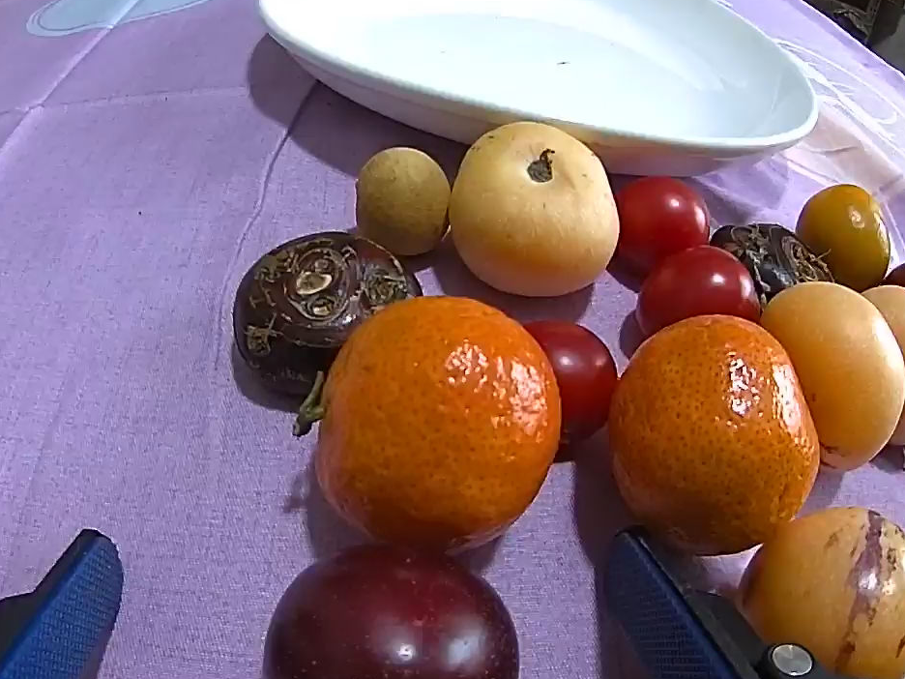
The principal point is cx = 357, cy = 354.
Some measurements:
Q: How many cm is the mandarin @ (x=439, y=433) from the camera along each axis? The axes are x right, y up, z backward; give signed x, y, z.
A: (1.1, -1.0, -8.5)
